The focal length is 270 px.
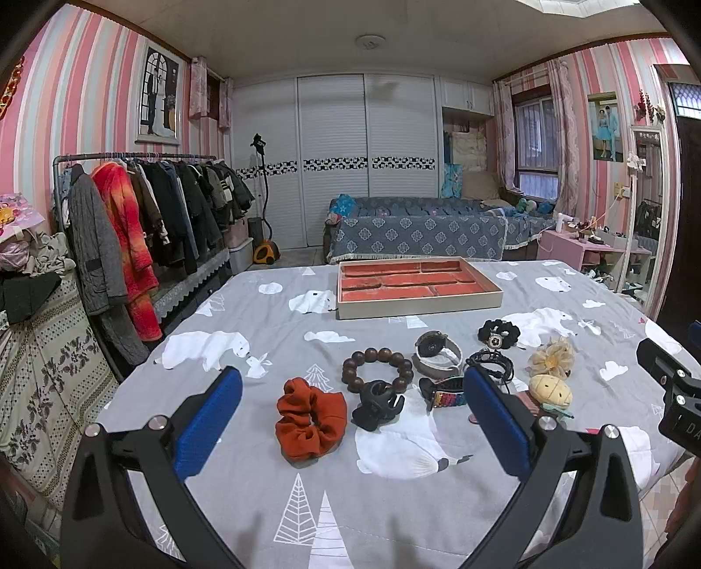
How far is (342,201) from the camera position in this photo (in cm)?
313.9

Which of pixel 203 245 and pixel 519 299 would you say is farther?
pixel 203 245

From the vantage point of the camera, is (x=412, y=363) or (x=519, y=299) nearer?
(x=412, y=363)

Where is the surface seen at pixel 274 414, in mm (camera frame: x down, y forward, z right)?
(152, 288, -91)

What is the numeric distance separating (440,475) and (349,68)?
423.5cm

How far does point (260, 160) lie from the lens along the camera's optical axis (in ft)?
10.622

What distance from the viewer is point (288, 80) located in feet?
9.608

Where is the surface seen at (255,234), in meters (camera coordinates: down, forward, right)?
(-0.704, 3.390, -1.280)

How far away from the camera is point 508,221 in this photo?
181.1cm

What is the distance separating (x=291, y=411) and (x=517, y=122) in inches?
170.02

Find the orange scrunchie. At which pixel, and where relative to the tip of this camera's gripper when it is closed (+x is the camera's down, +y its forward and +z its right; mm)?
(310, 417), offset (104, 131, -43)

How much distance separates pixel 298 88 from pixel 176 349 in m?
3.933

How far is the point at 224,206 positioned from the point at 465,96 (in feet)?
12.074

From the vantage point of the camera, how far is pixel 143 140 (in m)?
1.492

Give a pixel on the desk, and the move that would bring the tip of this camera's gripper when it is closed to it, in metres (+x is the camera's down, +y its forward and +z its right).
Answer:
(246, 495), offset (0.161, 0.052, -0.099)

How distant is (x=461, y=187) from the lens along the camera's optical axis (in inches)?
141.88

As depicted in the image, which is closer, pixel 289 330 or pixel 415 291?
pixel 289 330

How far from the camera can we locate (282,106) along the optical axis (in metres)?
3.093

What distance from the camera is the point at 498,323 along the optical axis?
0.410 m
